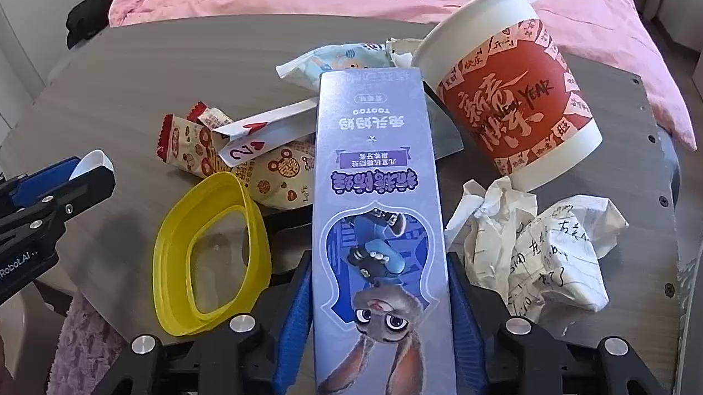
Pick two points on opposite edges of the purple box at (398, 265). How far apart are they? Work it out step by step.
Actual span ≈ 4.2 cm
Endpoints: (313, 270), (445, 263)
Apparent span = √((445 - 313)² + (270 - 263)²) = 132 px
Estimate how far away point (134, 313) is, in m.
0.140
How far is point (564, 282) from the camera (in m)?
0.101
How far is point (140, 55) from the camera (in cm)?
31.9
